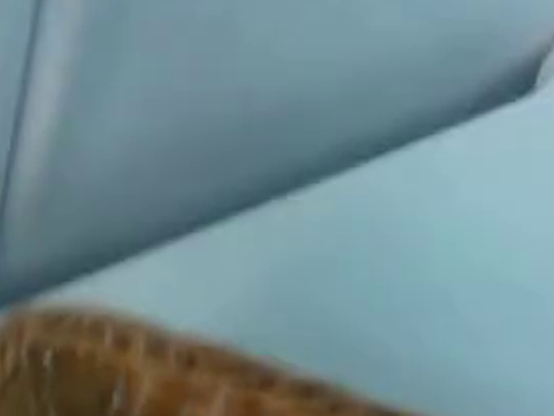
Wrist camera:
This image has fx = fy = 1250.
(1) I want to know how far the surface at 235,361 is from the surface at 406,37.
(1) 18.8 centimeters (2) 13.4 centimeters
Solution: (1) 18.8 centimeters
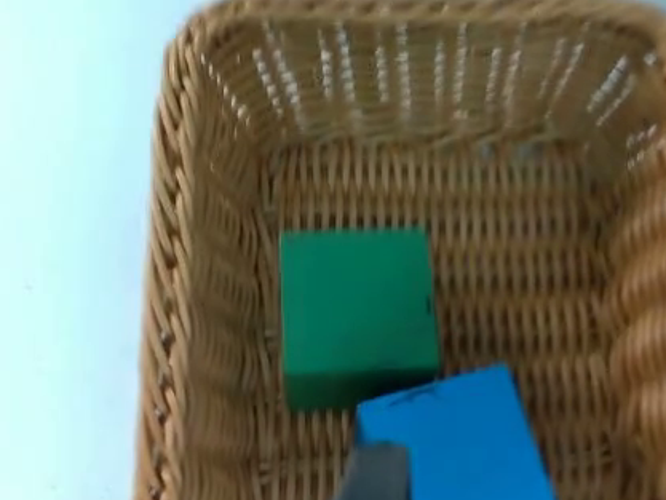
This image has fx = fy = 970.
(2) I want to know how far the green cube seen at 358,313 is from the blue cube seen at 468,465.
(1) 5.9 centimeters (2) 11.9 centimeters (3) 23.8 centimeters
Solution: (1) 5.9 centimeters
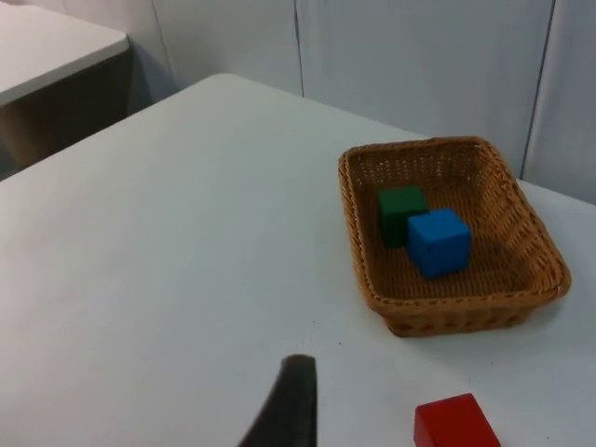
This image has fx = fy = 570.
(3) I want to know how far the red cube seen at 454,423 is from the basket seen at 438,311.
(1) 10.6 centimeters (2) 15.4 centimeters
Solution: (1) 10.6 centimeters
